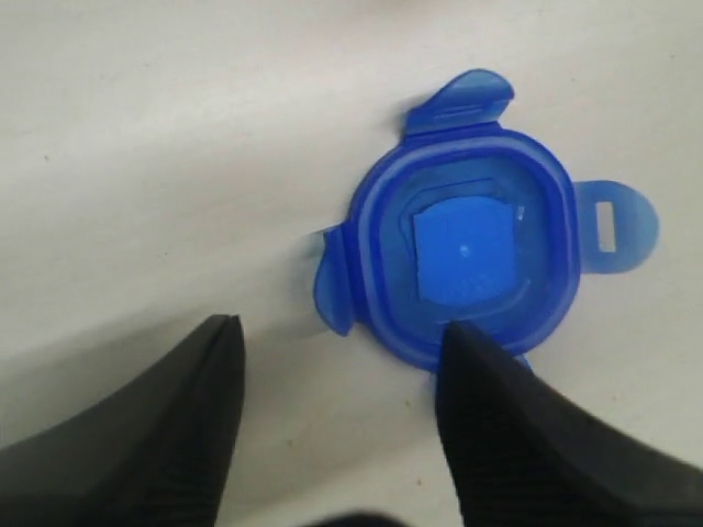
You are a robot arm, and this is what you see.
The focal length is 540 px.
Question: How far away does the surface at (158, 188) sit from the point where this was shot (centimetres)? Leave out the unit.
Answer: 16.3

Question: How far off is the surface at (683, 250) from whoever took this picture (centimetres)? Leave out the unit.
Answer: 21.0

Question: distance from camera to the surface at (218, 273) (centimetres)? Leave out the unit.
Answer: 17.0

